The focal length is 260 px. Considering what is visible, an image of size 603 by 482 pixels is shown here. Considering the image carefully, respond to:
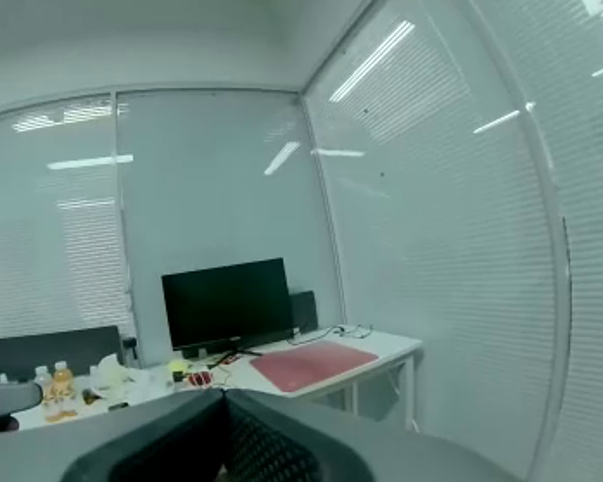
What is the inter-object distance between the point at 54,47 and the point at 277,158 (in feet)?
5.757

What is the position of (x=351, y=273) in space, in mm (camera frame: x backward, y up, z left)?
(-1631, -195, -307)

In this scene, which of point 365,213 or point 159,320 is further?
point 365,213

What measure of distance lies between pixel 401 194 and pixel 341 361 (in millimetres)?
811

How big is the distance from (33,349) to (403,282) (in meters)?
1.905

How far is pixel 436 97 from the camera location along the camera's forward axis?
3.443ft

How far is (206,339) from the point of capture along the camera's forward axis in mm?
1116

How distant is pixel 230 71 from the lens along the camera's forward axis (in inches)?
63.86

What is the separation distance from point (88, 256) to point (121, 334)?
452mm

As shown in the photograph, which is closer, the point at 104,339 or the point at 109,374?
the point at 109,374

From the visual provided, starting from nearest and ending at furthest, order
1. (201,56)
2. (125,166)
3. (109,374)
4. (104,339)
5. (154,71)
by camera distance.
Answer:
(109,374) < (104,339) < (125,166) < (154,71) < (201,56)

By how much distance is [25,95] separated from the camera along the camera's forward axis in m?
0.930

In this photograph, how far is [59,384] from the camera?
0.548 metres

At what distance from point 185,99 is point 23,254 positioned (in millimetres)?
1342

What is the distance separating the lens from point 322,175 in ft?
5.835

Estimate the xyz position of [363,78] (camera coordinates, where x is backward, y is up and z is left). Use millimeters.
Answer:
(-1358, 865, -370)

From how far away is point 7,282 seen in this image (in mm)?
789

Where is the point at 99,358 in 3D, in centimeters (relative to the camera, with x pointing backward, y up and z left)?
(-94.8, -58.5, 96.9)

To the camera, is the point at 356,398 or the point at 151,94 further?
the point at 356,398

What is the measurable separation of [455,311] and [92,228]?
1.765 meters

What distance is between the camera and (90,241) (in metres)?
1.057

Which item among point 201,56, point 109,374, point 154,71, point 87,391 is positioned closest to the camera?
point 87,391

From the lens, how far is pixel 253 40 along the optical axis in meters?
1.769
